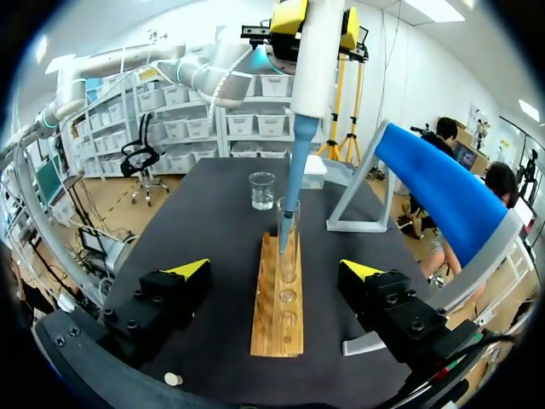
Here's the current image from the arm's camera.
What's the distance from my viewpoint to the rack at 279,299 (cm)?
19.5 cm or so.
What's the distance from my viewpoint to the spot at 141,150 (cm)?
136.9 cm or so.
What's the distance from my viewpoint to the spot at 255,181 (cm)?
45.9 cm or so.
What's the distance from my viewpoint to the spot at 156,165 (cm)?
200.2 cm or so.
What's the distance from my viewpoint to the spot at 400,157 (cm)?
21.5 cm or so.
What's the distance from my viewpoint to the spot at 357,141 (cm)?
226.4 cm or so.
